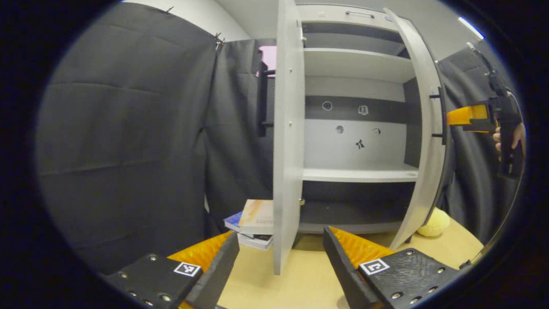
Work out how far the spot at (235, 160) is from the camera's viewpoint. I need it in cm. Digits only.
102.7

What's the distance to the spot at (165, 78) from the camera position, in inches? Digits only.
26.6

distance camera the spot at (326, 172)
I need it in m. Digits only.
0.516

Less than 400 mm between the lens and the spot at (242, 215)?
No

